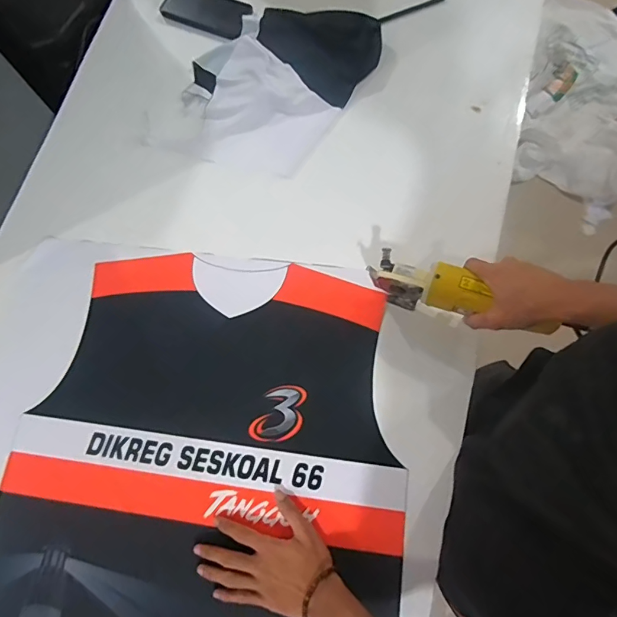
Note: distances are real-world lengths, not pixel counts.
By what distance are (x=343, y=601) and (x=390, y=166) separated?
61.8 cm

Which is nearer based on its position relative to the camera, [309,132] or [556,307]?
[556,307]

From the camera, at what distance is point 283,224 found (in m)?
0.72

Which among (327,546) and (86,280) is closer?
(327,546)

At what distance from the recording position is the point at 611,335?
334 millimetres

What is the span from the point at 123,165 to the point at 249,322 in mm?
350

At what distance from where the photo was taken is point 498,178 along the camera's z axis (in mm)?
705

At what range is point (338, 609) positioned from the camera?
1.620ft

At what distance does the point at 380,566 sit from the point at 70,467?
0.44 meters

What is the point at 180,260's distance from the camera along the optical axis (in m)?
0.71

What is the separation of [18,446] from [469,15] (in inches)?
40.45

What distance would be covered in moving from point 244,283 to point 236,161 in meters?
0.22

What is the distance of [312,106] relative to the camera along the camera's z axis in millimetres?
757

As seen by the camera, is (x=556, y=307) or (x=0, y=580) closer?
(x=556, y=307)

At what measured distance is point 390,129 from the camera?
29.69 inches

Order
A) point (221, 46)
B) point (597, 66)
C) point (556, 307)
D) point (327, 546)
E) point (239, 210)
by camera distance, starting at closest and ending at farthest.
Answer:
point (556, 307) < point (327, 546) < point (239, 210) < point (221, 46) < point (597, 66)

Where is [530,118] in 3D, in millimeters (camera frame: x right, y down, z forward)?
(779, -669, 1558)

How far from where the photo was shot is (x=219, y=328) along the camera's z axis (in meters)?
0.68

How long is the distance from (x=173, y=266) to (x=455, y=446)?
1.626 ft

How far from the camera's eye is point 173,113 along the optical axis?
784 millimetres

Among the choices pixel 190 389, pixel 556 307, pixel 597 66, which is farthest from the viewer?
pixel 597 66

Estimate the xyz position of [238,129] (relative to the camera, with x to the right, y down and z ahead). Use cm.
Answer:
(-12.1, -30.6, 76.3)

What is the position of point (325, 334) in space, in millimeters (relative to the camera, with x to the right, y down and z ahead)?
(26, 39, 665)
